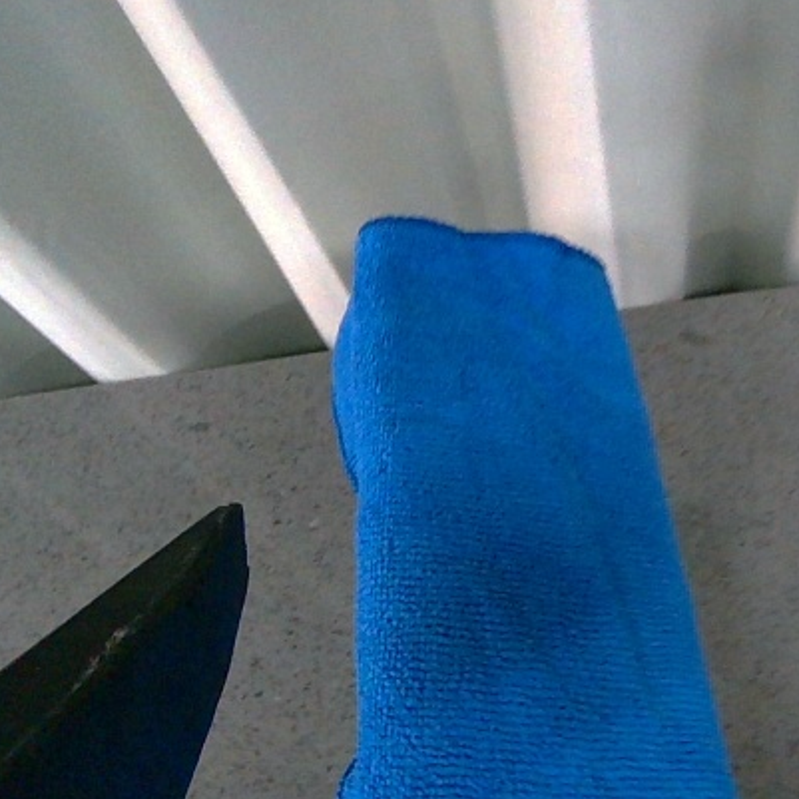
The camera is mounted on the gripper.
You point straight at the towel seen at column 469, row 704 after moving 13 mm left and 103 mm down.
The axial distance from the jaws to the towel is 54 mm.
